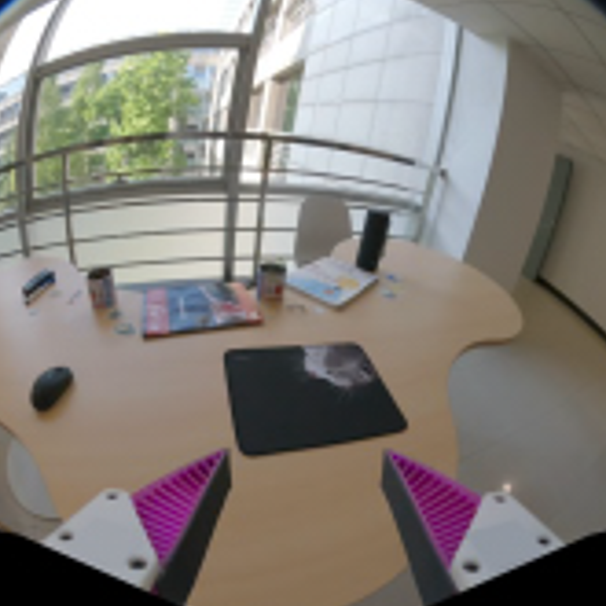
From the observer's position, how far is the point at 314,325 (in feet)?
2.471

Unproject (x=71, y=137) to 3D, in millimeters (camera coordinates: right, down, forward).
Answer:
(-1441, -1098, 1387)

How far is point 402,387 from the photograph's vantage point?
605mm

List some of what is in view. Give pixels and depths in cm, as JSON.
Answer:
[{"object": "black mouse mat", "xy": [314, 394], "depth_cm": 55.6}, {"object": "round wooden table", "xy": [152, 424], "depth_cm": 44.3}, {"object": "dark computer mouse", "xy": [53, 387], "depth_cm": 42.4}]

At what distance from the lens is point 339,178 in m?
2.067

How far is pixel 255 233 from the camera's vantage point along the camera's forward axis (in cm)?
211.7

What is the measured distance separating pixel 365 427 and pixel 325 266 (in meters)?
0.634

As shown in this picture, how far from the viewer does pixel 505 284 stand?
2.495 m

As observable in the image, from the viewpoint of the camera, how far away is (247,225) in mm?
2104

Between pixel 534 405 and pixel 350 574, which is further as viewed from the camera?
pixel 534 405

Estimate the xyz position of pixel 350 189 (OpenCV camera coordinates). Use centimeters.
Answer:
(35.2, -85.9, 228.9)

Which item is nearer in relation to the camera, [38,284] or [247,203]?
[38,284]

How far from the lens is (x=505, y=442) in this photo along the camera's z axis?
1.421 m

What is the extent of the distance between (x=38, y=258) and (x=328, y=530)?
1.290 m

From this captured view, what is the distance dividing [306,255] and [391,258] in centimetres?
62.3

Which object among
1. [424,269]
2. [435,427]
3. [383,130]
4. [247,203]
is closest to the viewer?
[435,427]

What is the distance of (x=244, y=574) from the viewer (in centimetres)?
26.9

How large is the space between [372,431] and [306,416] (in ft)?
0.375
